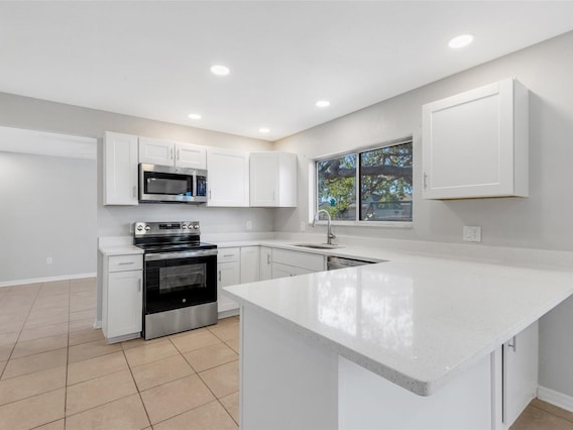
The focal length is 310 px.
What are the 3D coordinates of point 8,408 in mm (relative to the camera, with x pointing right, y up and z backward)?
(-1730, -1204, -1934)

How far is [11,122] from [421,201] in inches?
151

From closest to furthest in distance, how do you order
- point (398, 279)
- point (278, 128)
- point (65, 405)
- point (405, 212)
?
point (398, 279) → point (65, 405) → point (405, 212) → point (278, 128)

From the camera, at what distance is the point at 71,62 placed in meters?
2.30

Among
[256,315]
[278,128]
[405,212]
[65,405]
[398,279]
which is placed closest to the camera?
[256,315]

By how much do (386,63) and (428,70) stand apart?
0.37 meters

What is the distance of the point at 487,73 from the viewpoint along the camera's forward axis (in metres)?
2.25

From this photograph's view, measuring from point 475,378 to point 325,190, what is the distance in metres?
2.86

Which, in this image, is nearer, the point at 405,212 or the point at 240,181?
the point at 405,212

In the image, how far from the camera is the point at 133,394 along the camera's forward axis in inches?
81.9

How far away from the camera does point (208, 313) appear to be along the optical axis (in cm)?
335

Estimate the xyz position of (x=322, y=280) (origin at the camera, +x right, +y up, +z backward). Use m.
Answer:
(0.17, -0.31, -1.46)

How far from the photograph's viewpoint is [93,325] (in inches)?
133

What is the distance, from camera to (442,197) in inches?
88.0

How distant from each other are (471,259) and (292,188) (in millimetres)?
2403

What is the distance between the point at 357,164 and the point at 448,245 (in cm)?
138

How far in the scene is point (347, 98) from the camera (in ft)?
9.75

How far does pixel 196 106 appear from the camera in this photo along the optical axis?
126 inches

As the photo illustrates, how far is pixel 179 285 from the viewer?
126 inches

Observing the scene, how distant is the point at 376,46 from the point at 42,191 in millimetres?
5949

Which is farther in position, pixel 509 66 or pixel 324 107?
pixel 324 107

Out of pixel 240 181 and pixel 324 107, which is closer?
pixel 324 107

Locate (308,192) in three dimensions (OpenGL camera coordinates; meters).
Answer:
(0.29, 0.30, -4.03)
